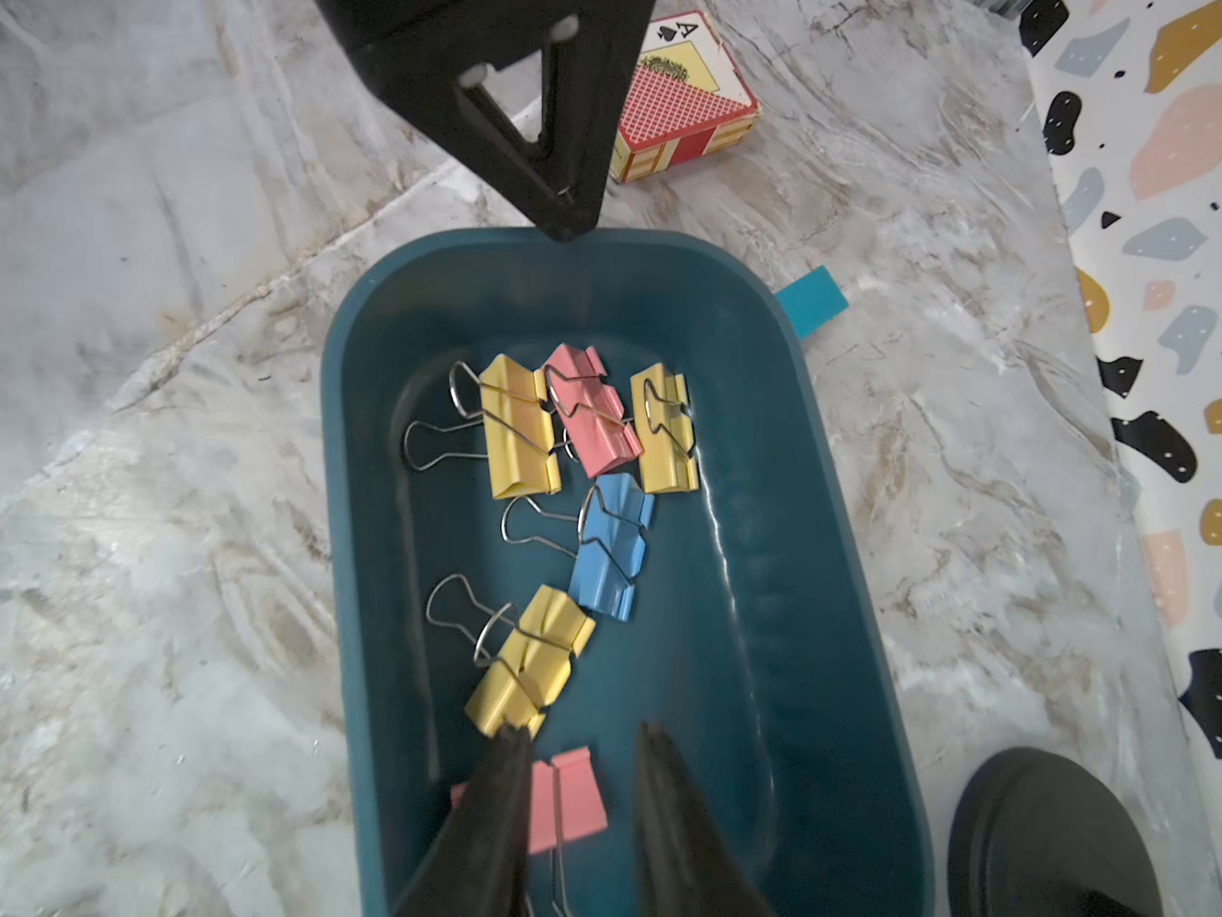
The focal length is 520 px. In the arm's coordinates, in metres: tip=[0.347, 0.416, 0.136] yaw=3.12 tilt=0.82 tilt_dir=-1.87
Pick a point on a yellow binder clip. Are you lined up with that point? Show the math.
Yellow binder clip: at (515, 422)
Where the gripper would land if lowered straight down: (511, 695)
Offset right in the image: about -0.005 m
Offset up in the image: about 0.092 m
Image right, in the arm's axes = (cos(yaw), sin(yaw)) = (cos(3.12), sin(3.12)) = (-1.000, 0.022)
Image up, in the arm's axes = (-sin(yaw), cos(yaw)) = (-0.022, -1.000)
Move = offset right * image right + offset up * image up = -0.005 * (-1.000, 0.022) + 0.092 * (-0.022, -1.000) = (0.003, -0.092) m
Goal = tip + move = (0.347, 0.416) + (0.003, -0.092) = (0.350, 0.324) m
Length of the move = sqrt(0.003^2 + (-0.092)^2) = 0.092 m
Lined up (within 0.02 m)? 0.092 >= 0.02, so no
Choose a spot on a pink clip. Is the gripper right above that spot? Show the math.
Pink clip: at (591, 412)
Where the gripper would land if lowered straight down: (511, 695)
Offset right in the image: about 0.026 m
Offset up in the image: about 0.100 m
Image right, in the arm's axes = (cos(yaw), sin(yaw)) = (cos(3.12), sin(3.12)) = (-1.000, 0.022)
Image up, in the arm's axes = (-sin(yaw), cos(yaw)) = (-0.022, -1.000)
Move = offset right * image right + offset up * image up = 0.026 * (-1.000, 0.022) + 0.100 * (-0.022, -1.000) = (-0.028, -0.099) m
Goal = tip + move = (0.347, 0.416) + (-0.028, -0.099) = (0.319, 0.317) m
Length of the move = sqrt((-0.028)^2 + (-0.099)^2) = 0.103 m
Lined up (within 0.02 m)? 0.103 >= 0.02, so no
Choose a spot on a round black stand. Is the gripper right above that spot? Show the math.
Round black stand: at (1049, 854)
Where the gripper would land if lowered straight down: (511, 695)
Offset right in the image: about 0.246 m
Offset up in the image: about -0.066 m
Image right, in the arm's axes = (cos(yaw), sin(yaw)) = (cos(3.12), sin(3.12)) = (-1.000, 0.022)
Image up, in the arm's axes = (-sin(yaw), cos(yaw)) = (-0.022, -1.000)
Move = offset right * image right + offset up * image up = 0.246 * (-1.000, 0.022) + (-0.066) * (-0.022, -1.000) = (-0.245, 0.071) m
Goal = tip + move = (0.347, 0.416) + (-0.245, 0.071) = (0.102, 0.487) m
Length of the move = sqrt((-0.245)^2 + 0.071^2) = 0.255 m
Lined up (within 0.02 m)? 0.255 >= 0.02, so no
